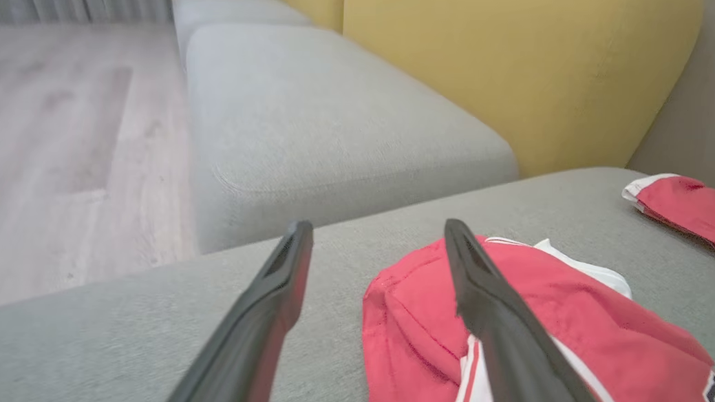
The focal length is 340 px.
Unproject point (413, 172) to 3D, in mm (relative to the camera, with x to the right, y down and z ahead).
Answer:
(86, -44, 516)

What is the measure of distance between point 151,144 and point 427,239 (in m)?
1.16

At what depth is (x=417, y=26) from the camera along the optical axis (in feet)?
3.09

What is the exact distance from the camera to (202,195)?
0.49 metres

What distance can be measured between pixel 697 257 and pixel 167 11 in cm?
351.9

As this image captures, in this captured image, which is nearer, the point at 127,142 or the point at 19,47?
the point at 127,142

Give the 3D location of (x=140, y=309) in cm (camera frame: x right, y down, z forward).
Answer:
(-15.7, 7.9, 24.6)

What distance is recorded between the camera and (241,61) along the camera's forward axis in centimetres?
80.0

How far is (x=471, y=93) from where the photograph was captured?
784 millimetres

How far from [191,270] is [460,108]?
25.39 inches

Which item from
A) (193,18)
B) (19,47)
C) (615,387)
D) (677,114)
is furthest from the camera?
(19,47)

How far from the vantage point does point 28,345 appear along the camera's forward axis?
0.21 metres

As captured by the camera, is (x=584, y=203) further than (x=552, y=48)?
No

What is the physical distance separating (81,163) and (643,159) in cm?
153.3

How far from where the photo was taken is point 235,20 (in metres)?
1.28

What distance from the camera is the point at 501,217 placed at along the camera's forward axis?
0.36 m

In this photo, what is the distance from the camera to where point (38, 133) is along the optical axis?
3.828ft

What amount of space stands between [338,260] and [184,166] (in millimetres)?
939

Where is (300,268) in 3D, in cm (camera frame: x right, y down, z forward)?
(-1.5, 1.8, 9.2)

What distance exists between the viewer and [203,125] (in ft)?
1.91

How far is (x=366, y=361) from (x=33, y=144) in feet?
4.64

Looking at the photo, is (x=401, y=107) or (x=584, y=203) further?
(x=401, y=107)

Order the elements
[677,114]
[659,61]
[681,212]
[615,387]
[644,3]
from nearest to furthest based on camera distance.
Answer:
[615,387] → [681,212] → [644,3] → [659,61] → [677,114]
